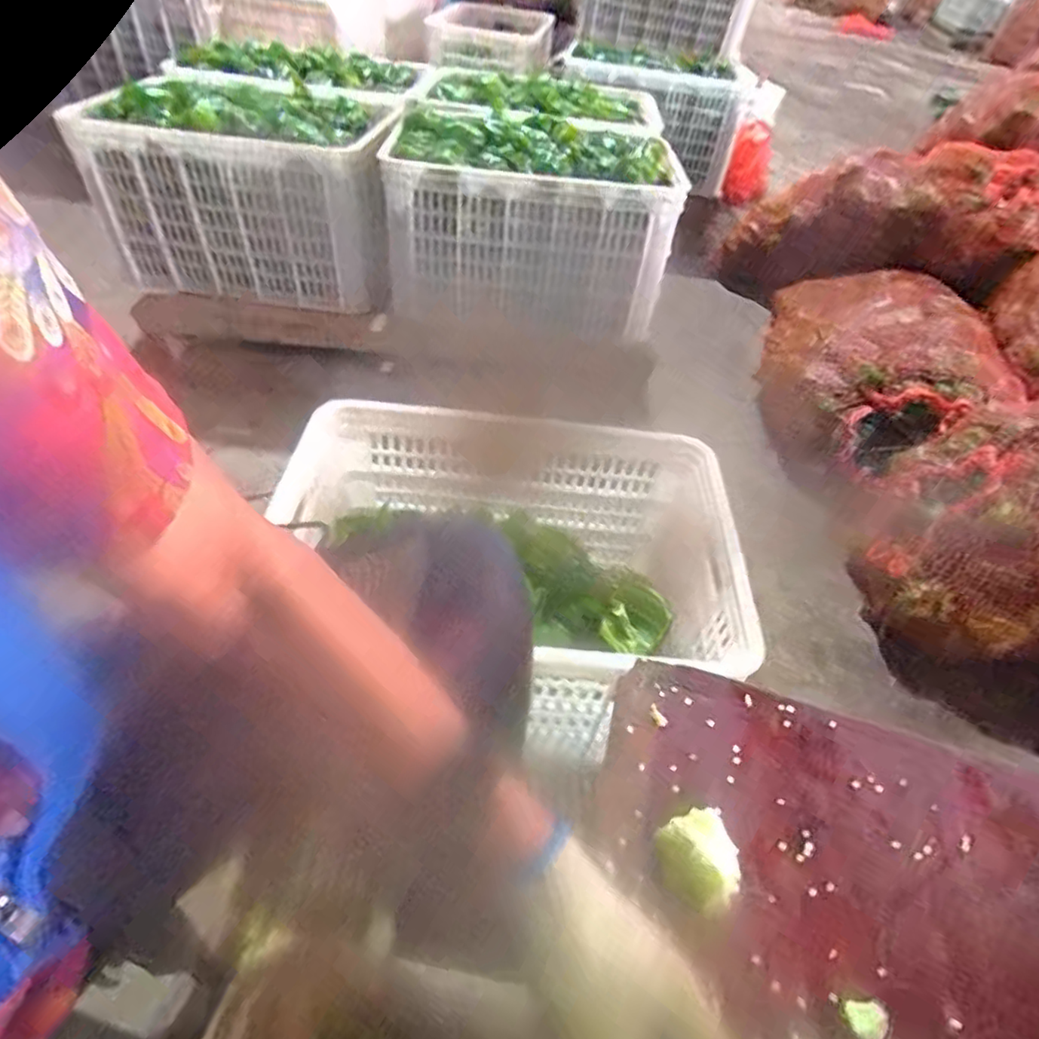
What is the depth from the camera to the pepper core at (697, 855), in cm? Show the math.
Opposite edges: (707, 807), (708, 917)
True size across the line of sight ≈ 6.8 cm
Size in pixels = sqrt((708 - 707)^2 + (917 - 807)^2) = 110 px
Focal length ≈ 600 px
Depth = focal length * true size / size in pixels = 600 * 6.8 / 110 = 37.1 cm
